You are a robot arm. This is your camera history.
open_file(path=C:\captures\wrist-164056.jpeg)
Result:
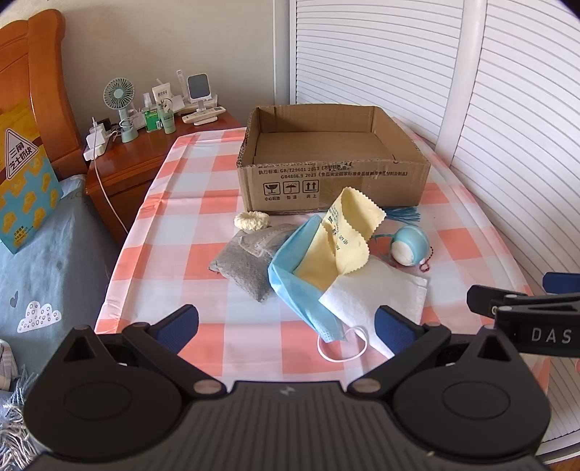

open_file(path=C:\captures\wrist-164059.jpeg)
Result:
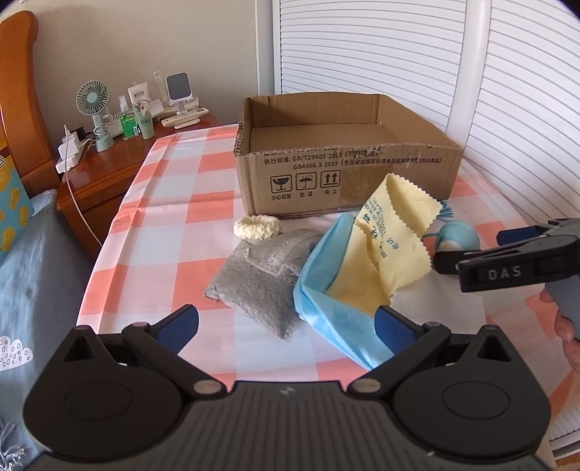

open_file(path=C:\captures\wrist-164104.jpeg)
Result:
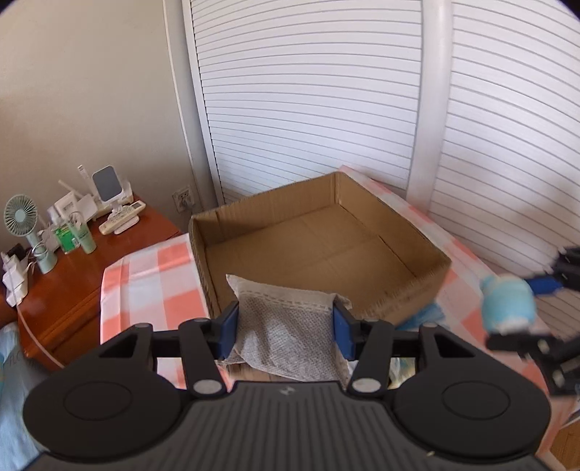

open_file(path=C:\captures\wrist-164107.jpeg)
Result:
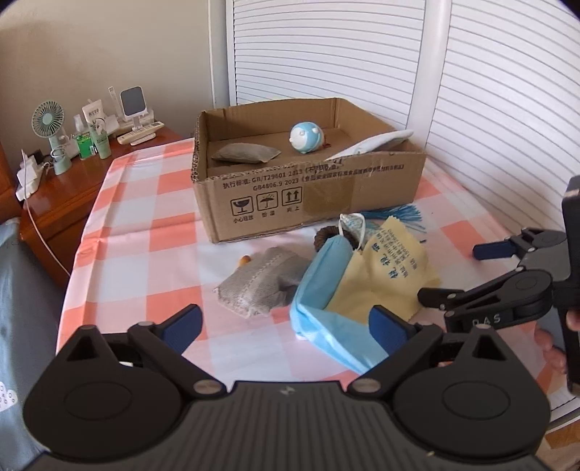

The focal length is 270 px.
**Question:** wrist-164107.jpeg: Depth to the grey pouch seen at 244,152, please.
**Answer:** 13.6 in

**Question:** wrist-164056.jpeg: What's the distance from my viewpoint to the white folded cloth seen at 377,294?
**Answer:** 9.6 in

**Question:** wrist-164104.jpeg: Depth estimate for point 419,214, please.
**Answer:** 17.4 in

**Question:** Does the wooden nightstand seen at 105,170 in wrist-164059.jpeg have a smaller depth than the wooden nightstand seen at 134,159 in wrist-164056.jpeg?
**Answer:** yep

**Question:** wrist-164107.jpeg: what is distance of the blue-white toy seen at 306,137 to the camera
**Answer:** 14.0 in

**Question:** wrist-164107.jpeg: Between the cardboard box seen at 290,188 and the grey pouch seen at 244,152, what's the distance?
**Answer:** 5.2 in

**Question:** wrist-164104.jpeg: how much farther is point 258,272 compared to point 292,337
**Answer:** 8.9 in

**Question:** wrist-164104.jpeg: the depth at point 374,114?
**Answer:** 18.7 in

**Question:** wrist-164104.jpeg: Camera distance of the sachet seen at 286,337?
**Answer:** 5.2 in

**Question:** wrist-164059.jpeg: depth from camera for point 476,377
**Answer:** 2.1 in

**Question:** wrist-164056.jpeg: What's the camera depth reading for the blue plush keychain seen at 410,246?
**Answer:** 10.8 in

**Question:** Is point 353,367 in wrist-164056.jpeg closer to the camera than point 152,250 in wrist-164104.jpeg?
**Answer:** yep

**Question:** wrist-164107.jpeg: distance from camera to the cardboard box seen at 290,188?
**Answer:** 9.8 in

